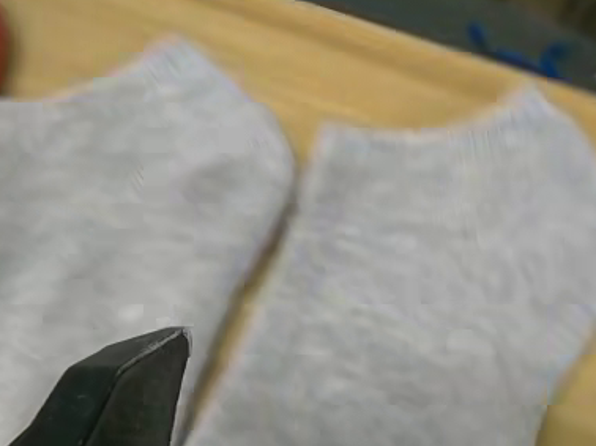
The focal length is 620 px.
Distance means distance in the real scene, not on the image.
The Euclidean distance from the spot at pixel <305, 397> to the spot at pixel <103, 364> measures 3.9 inches.
Measured from the camera, the spot at pixel <399, 431> is 6.5 inches away.
The range from the camera to the spot at pixel <103, 364> is 3.1 inches.
The spot at pixel <305, 397> appears at a camera distance of 6.7 inches.
The spot at pixel <510, 290> appears at a camera distance of 7.1 inches.
